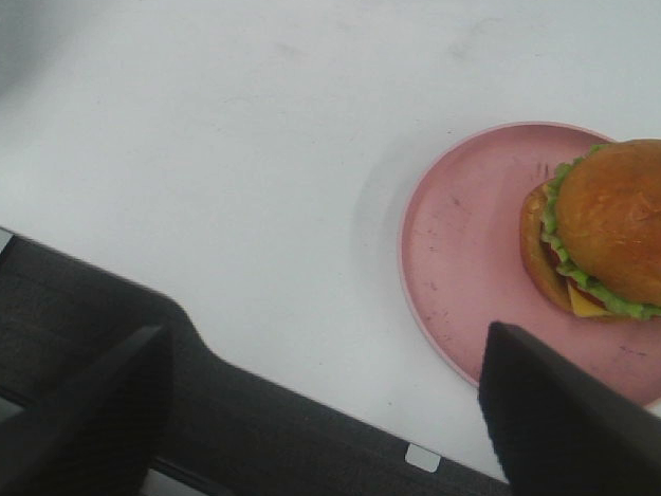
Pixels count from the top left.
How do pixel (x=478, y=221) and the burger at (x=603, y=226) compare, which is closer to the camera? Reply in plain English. Of pixel (x=478, y=221) and the burger at (x=603, y=226), nearest the camera position is the burger at (x=603, y=226).
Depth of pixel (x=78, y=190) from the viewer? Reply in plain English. Pixel (x=78, y=190) is at a depth of 39.4 centimetres.
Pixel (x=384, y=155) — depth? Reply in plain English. Pixel (x=384, y=155) appears at a camera distance of 40.9 centimetres.
